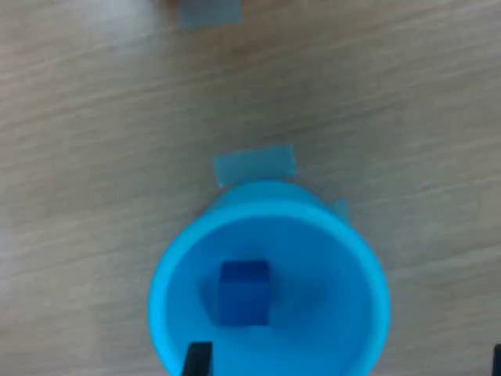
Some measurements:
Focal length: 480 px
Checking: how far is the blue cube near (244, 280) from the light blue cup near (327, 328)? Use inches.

2.0 in

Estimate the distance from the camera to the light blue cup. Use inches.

9.8 in

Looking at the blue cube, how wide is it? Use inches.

1.0 in

